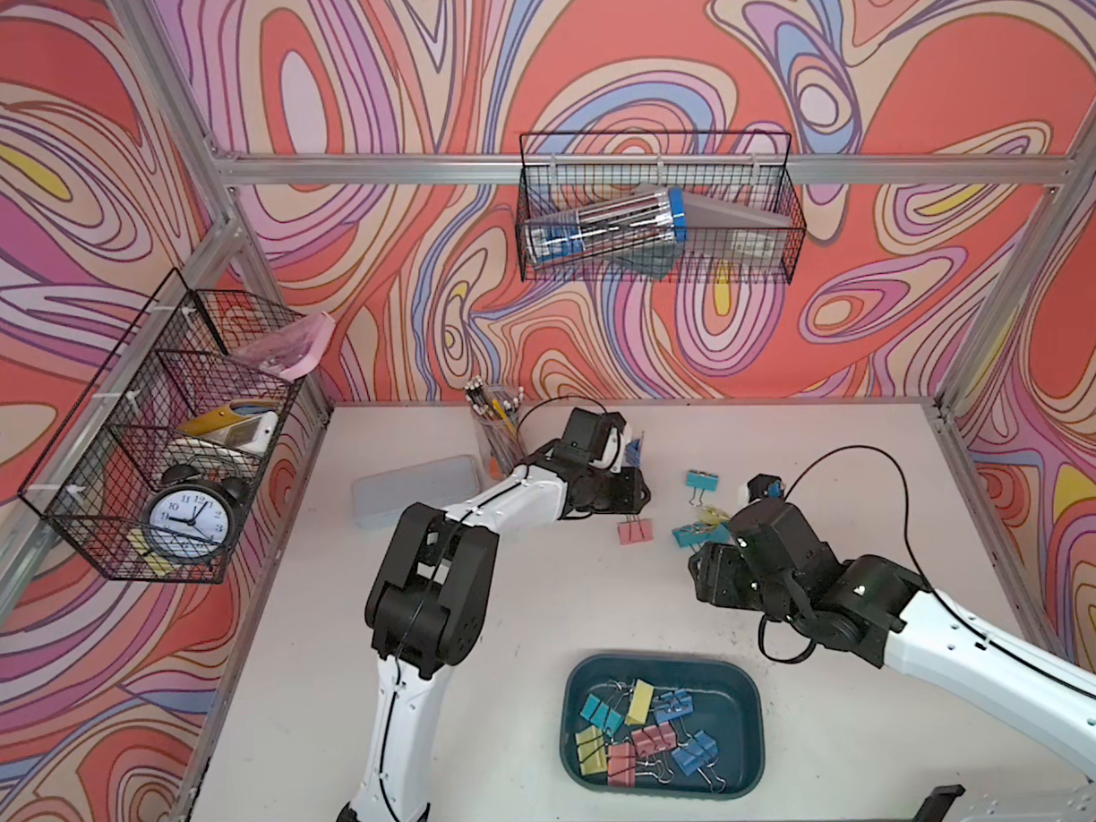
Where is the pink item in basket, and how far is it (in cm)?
(289, 351), 78.4 cm
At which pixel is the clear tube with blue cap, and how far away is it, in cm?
(655, 218), 79.7 cm
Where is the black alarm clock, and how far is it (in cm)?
(191, 519), 68.9 cm
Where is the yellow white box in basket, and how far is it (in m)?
(248, 423), 0.759 m
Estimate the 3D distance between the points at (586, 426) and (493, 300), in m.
0.388
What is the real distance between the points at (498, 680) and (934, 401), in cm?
95.1
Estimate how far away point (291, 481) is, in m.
1.161
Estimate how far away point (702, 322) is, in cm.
114.3
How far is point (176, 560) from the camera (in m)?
0.670
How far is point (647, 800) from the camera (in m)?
0.794
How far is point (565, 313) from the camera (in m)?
1.120
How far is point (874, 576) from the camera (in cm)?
57.0
